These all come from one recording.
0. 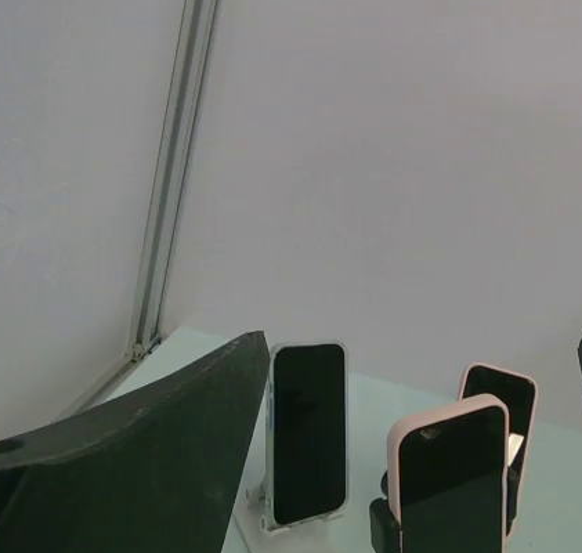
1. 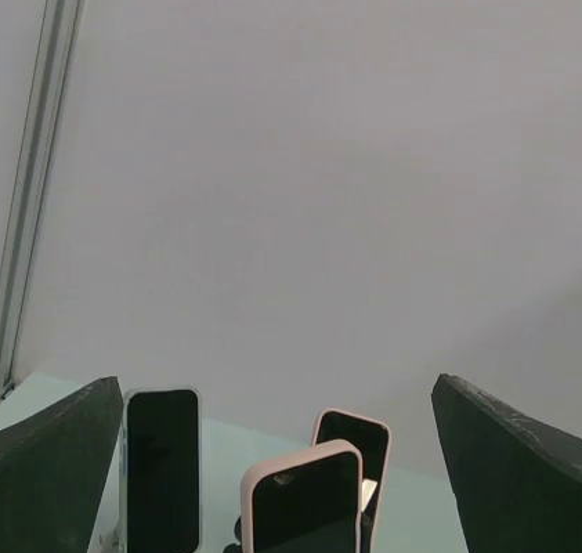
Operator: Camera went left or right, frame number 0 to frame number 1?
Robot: Right
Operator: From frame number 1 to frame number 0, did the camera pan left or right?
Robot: Left
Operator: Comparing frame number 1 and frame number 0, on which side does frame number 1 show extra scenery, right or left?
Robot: Right
